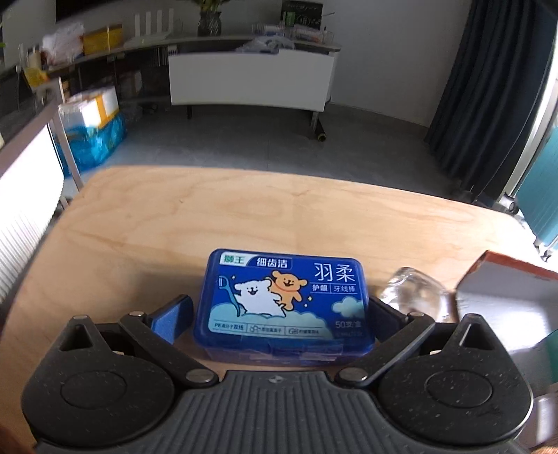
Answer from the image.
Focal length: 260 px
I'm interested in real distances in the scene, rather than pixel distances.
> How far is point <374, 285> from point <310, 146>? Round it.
0.99m
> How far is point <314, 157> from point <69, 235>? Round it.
0.96m
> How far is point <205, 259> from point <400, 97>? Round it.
1.51m
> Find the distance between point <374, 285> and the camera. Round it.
0.19m
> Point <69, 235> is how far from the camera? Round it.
0.18m
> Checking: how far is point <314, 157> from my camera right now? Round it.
1.02m
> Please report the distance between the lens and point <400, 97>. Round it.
1.21m
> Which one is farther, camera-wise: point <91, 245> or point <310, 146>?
point <310, 146>
